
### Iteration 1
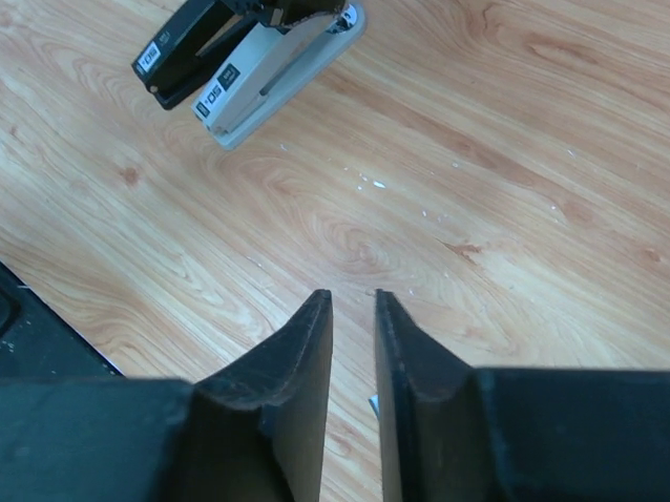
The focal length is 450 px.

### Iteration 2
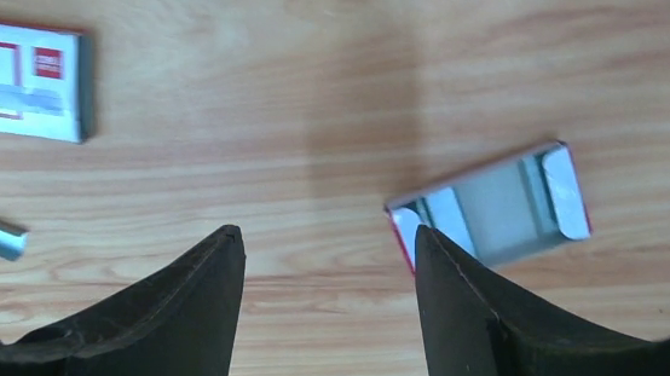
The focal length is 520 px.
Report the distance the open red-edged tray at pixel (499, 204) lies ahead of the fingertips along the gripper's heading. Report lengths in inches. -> 1.5 inches along the approach axis.
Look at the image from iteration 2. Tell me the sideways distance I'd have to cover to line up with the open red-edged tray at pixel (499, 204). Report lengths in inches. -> My estimate is 2.6 inches to the right.
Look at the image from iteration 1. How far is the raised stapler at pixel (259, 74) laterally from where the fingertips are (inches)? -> Roughly 2.6 inches to the left.
